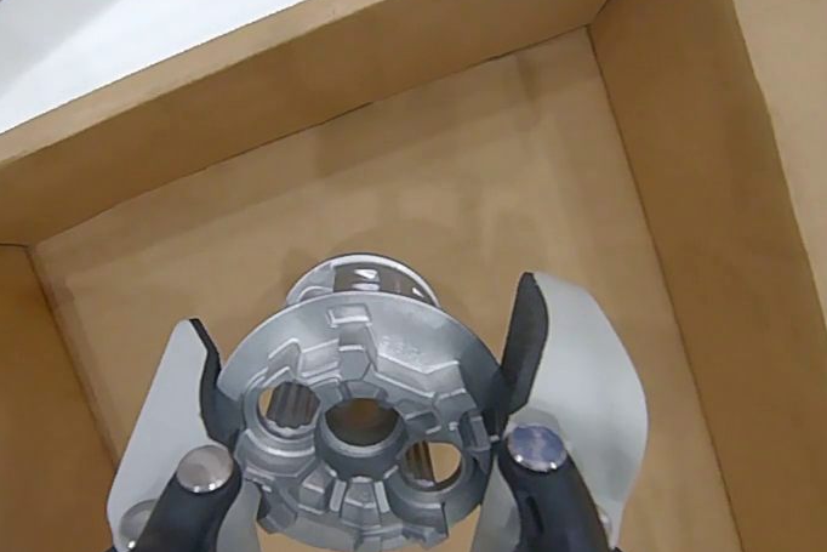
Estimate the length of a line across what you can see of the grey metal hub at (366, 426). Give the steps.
Actual size: about 5.4 cm
Edge pixels: (267, 320), (456, 522)
Apparent size = sqrt((456 - 267)^2 + (522 - 320)^2) = 277 px
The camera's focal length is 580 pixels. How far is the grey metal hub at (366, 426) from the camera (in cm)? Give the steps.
Distance = focal length * actual size / apparent size = 580 * 5.4 / 277 = 11.3 cm
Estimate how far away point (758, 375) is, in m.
0.151
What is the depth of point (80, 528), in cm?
18.7
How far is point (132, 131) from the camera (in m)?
0.141
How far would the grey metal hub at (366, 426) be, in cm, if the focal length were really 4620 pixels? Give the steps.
Distance = focal length * actual size / apparent size = 4620 * 5.4 / 277 = 90.1 cm
